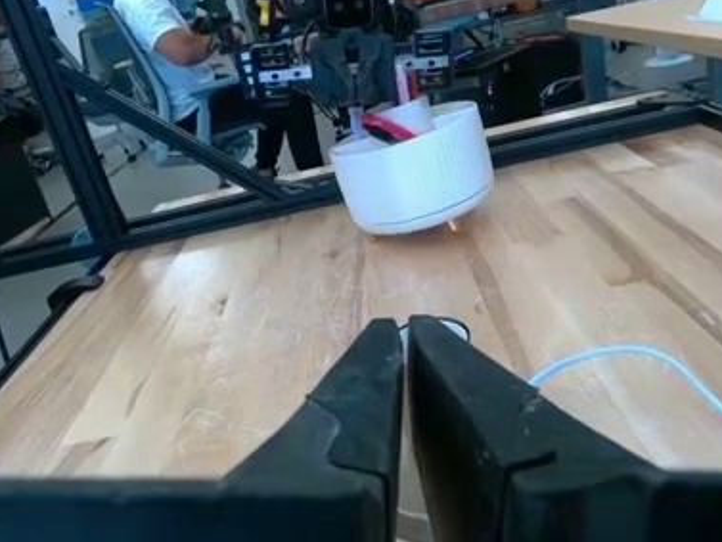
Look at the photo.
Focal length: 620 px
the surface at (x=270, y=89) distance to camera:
560 millimetres
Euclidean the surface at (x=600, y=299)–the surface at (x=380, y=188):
213 millimetres
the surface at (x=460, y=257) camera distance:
545 millimetres
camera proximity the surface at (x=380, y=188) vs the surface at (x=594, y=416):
the surface at (x=594, y=416)
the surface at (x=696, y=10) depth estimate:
1039 millimetres
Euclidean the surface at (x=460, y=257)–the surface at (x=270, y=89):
227 millimetres
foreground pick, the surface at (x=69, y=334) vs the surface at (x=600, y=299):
the surface at (x=600, y=299)
